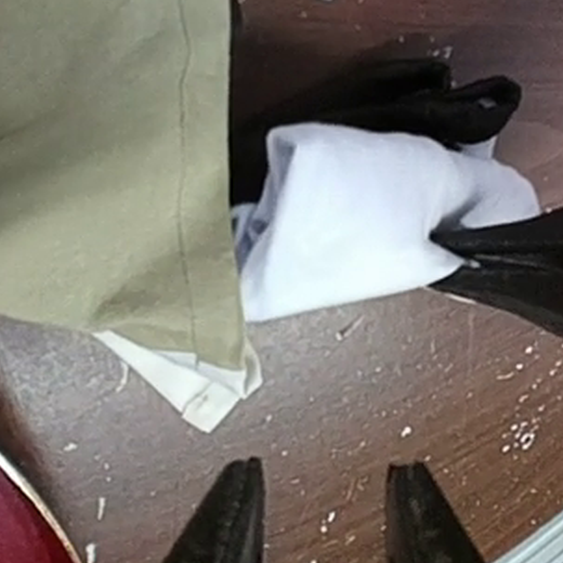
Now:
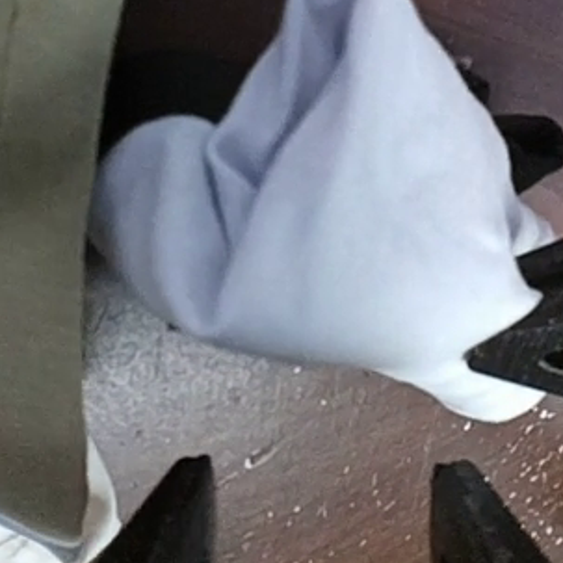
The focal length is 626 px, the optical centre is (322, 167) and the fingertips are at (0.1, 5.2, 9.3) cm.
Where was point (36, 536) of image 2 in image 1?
[220, 373]
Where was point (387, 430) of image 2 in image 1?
[436, 309]
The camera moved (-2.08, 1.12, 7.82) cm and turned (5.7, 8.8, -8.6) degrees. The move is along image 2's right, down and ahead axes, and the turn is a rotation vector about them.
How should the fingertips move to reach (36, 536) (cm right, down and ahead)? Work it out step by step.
Same point in image 1: (220, 373)
Lens distortion: too large to triangulate
Depth by eye ≈ 7.7 cm
Right of the camera ≈ -4.3 cm
Down from the camera ≈ 5.6 cm
Offset = (right, down, depth) - fingertips = (-4.3, 5.6, 7.7) - (0.1, 5.2, 9.3) = (-4.4, 0.4, -1.6) cm
Between the fingers? maybe
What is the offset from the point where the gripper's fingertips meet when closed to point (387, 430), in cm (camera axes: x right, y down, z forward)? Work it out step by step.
Same point in image 1: (436, 309)
Lens distortion: noticeable, but triangulation still works here
With the camera's turn undone = (436, 309) rotated by (-5.7, -8.8, 8.6) degrees = (313, 382)
Parallax in x = 313 - 387 = -74 px
Pixels from centre = 313 - 322 = -9 px
Depth = (focal length · move right - pixels from centre · move ahead) / parallax = (626 · (-2.08) - (-9) · 7.82) / (-74) = (-1302.08 - (-70.38)) / (-74) = -1231.7 / (-74) = 16.6 cm
Right of the camera ≈ 1.8 cm
Down from the camera ≈ 7.4 cm
Offset = (right, down, depth) - fingertips = (1.8, 7.4, 16.6) - (0.1, 5.2, 9.3) = (1.7, 2.2, 7.3) cm
Between the fingers? no
